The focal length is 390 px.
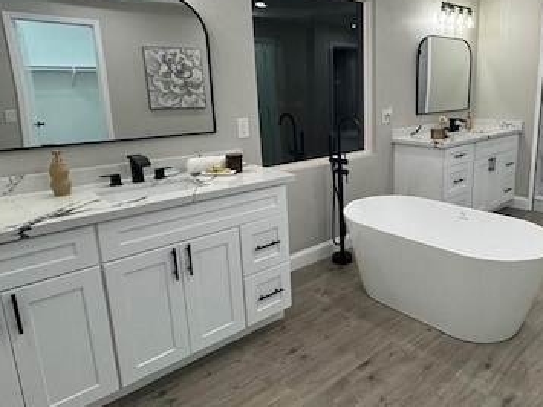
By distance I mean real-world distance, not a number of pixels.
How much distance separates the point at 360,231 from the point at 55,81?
5.85 ft

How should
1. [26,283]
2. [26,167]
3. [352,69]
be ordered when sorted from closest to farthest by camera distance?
[26,283], [26,167], [352,69]

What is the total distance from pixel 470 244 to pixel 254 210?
5.03 ft

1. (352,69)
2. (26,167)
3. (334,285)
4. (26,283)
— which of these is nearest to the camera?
(26,283)

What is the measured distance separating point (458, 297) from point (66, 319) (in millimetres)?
1821

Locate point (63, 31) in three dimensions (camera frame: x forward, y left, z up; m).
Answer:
(2.06, 0.95, 0.84)

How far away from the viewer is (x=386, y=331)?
7.47ft

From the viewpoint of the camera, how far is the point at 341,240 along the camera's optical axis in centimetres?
318

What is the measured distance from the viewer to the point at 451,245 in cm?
263

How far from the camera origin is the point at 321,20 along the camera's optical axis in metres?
3.59

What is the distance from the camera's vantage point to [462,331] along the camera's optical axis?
2080 millimetres

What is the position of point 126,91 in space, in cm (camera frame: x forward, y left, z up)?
(225, 73, 61)

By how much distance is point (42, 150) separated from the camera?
2109mm

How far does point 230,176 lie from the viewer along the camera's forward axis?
2.26 m

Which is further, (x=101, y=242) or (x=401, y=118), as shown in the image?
(x=401, y=118)

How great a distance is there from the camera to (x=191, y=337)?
2.09 m

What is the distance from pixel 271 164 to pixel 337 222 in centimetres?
77

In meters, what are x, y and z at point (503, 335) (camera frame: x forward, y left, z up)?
(2.02, -1.32, -0.75)

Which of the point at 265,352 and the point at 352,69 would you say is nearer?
the point at 265,352

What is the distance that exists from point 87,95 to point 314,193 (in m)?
1.65

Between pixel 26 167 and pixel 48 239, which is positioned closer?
pixel 48 239

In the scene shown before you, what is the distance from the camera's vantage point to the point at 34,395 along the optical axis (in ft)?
5.81

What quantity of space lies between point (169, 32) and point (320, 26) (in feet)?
6.17
